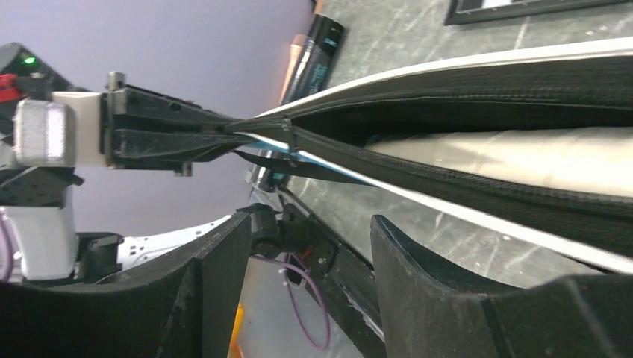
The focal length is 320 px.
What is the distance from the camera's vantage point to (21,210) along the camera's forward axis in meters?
0.355

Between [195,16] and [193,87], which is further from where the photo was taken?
[193,87]

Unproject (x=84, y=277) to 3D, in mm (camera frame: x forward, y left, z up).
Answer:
(483, 358, -151)

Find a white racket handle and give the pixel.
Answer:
[522,156]

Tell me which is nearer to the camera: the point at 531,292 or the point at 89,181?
the point at 531,292

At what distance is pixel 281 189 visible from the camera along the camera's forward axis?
76.3 centimetres

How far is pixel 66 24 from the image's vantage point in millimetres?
575

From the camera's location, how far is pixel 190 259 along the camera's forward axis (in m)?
0.087

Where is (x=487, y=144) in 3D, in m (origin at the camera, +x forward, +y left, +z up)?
(0.106, -0.055, 0.011)

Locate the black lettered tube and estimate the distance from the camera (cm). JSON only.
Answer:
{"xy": [317, 52], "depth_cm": 65.8}

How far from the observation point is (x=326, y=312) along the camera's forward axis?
1.866 feet

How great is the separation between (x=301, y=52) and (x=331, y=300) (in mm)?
491

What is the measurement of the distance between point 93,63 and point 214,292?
27.71 inches

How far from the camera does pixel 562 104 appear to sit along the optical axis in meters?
0.085

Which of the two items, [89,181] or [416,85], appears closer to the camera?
[416,85]

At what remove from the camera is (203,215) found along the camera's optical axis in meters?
0.845

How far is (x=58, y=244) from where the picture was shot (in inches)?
16.57

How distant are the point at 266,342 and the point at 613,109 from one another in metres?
0.769

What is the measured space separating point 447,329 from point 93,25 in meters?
0.765

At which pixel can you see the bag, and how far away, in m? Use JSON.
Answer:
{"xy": [478, 97], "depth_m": 0.099}
